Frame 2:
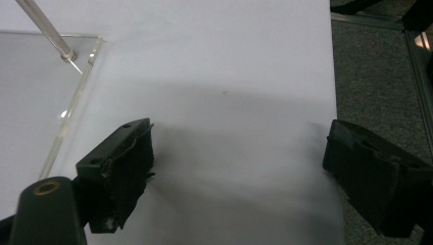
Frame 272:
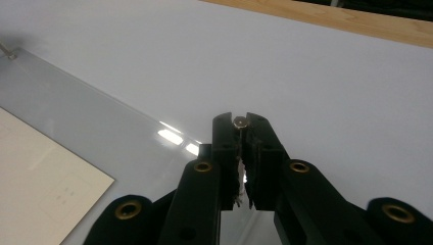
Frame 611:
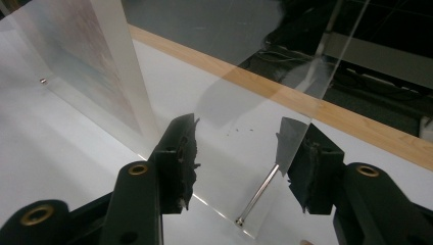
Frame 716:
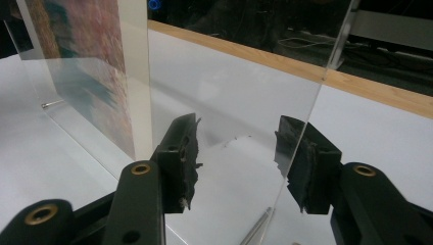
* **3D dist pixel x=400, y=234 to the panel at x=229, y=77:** 60 mm
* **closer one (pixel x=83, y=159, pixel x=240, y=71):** Pixel x=240, y=71
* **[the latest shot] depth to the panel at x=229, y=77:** 76 mm
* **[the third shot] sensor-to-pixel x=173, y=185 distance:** 74 mm
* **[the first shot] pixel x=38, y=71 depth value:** 139 mm
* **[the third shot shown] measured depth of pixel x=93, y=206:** 65 mm
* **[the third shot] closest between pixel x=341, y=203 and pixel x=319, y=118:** Pixel x=341, y=203
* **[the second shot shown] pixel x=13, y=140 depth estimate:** 182 mm
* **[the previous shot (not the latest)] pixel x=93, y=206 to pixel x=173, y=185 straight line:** 24 mm
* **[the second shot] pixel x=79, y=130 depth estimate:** 182 mm
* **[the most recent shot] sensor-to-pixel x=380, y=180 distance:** 62 mm
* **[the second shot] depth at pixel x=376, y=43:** 218 mm
